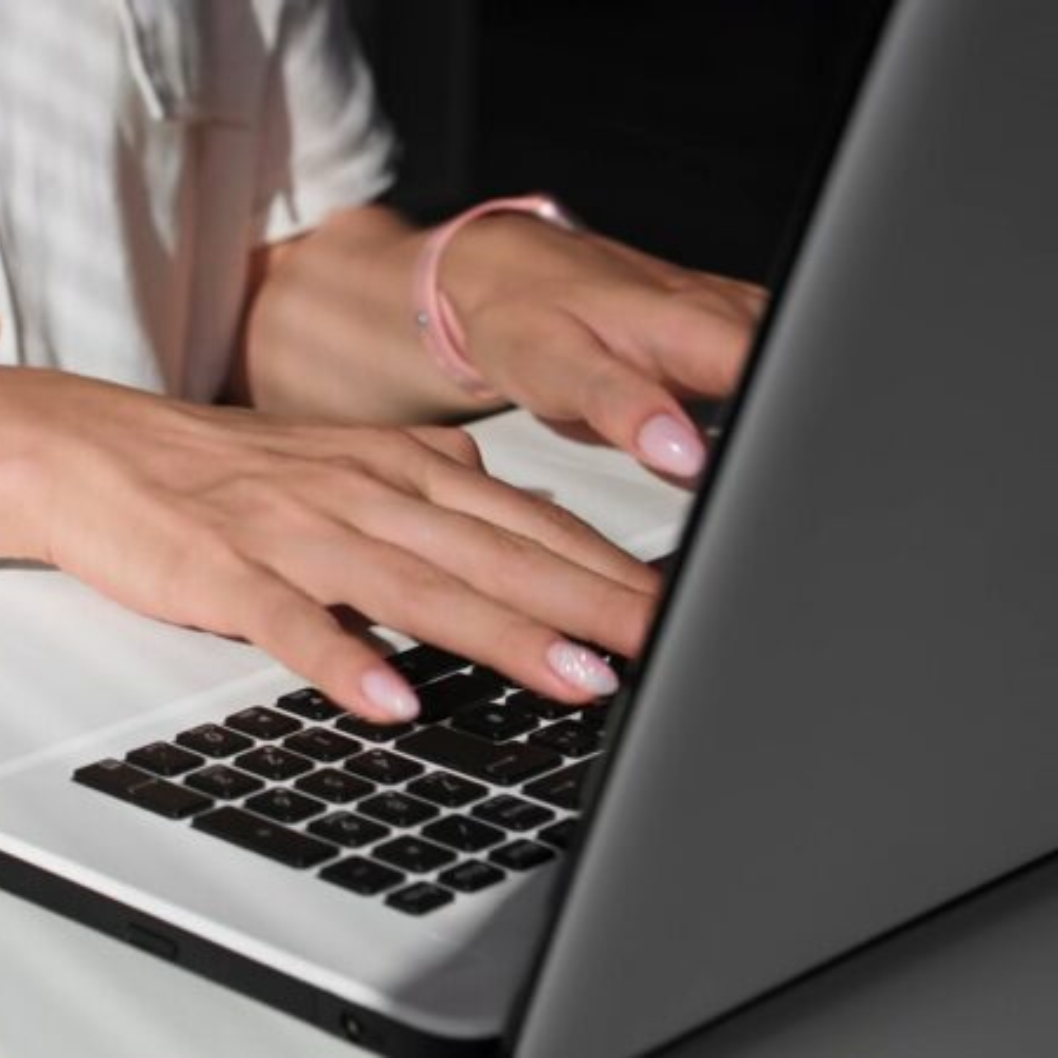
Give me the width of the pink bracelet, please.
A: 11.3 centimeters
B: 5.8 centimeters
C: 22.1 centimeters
B
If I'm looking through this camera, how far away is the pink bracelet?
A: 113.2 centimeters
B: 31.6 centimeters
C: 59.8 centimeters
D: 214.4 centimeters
A
